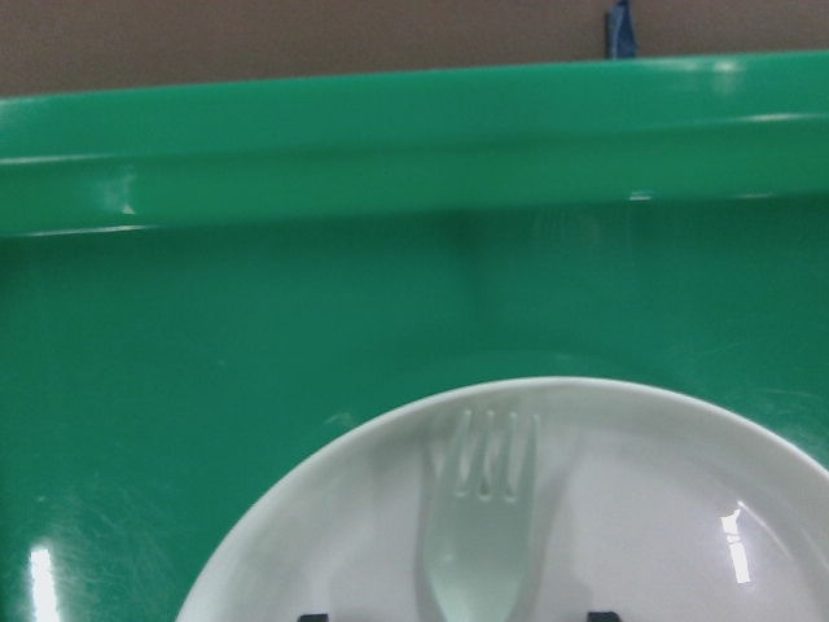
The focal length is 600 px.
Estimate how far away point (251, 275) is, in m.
0.151
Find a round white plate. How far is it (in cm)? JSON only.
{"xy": [678, 512], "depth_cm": 14.6}
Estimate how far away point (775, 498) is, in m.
0.141
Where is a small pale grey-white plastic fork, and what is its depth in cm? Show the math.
Location: (476, 541)
Edges: (429, 515), (530, 520)
Apparent size = sqrt((530 - 429)^2 + (520 - 515)^2) = 101 px
Actual size: about 2.5 cm
Depth = focal length * actual size / apparent size = 600 * 2.5 / 101 = 14.9 cm
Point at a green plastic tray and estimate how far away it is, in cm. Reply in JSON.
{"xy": [246, 268], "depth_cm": 15.1}
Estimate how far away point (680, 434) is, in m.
0.140
